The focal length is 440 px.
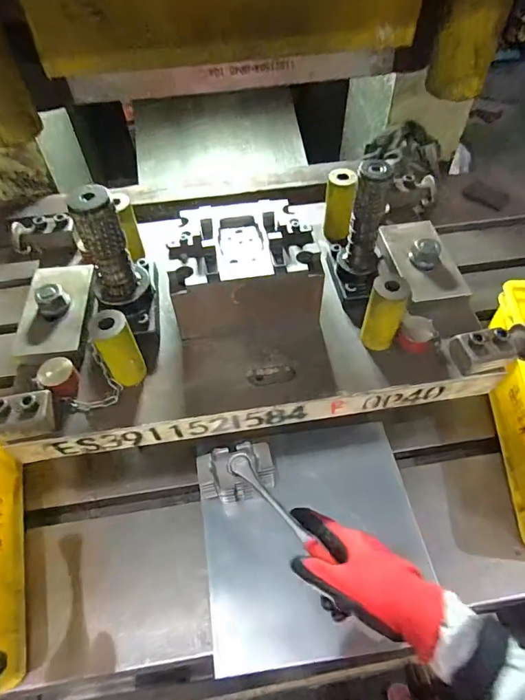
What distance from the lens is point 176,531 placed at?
0.561 m

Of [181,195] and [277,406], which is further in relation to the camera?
[181,195]

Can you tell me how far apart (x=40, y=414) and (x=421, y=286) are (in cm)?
48.9

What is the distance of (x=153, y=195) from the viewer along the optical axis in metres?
0.859

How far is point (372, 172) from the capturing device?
0.481 m

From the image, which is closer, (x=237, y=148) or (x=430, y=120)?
(x=430, y=120)

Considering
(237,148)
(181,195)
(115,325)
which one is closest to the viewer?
(115,325)

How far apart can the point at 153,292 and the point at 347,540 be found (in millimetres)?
377

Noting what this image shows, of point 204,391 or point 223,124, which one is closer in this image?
point 204,391

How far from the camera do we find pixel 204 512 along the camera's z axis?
1.852ft

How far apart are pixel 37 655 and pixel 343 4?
65.6 centimetres

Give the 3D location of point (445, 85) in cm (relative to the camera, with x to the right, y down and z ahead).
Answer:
(12.7, -18.4, 30.9)

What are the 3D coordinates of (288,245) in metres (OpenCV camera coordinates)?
(0.031, -0.124, 0.525)

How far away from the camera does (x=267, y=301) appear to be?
0.525 meters

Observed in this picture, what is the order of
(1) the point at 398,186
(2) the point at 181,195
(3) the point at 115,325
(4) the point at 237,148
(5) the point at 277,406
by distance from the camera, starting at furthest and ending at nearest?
(4) the point at 237,148 → (2) the point at 181,195 → (1) the point at 398,186 → (5) the point at 277,406 → (3) the point at 115,325

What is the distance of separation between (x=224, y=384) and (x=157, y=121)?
1004mm

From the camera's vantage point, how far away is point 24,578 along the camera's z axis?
52.6cm

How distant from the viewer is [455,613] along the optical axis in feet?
1.163

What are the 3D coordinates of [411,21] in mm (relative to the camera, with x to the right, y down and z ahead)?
(96, -212, 287)

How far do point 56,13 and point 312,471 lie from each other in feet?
1.739

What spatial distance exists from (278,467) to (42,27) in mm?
507

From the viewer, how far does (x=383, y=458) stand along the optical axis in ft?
1.998

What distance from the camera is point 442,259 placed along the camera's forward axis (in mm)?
613
